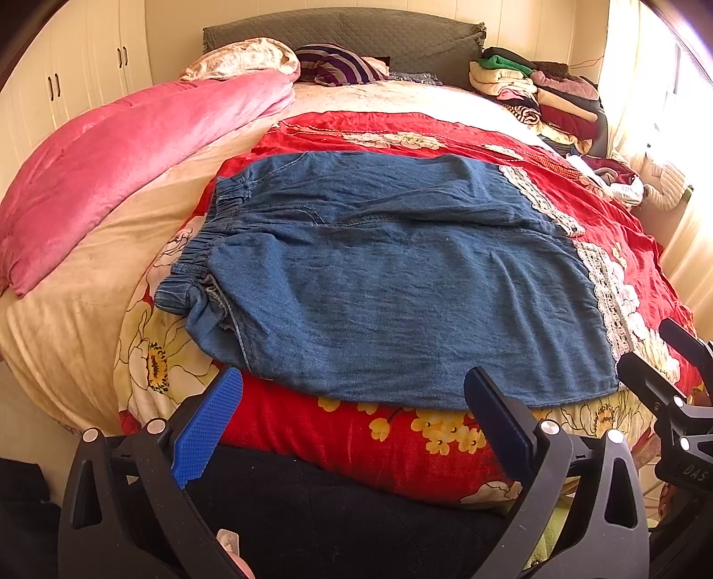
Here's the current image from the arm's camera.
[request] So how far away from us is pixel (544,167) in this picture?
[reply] 48 cm
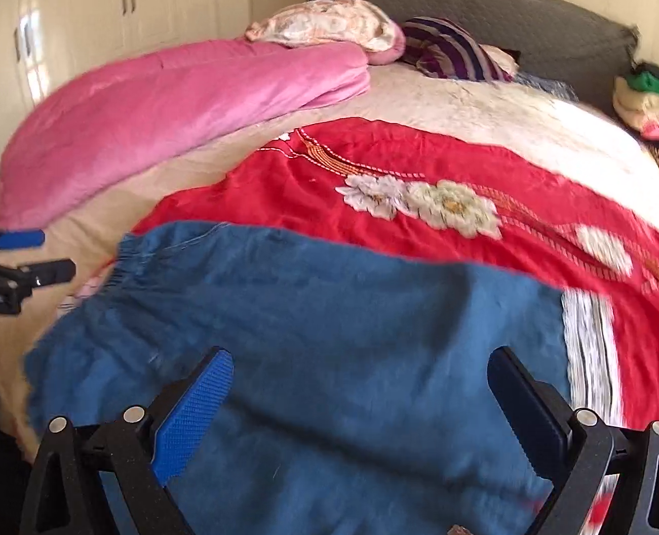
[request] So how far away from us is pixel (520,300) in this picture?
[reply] 24 cm
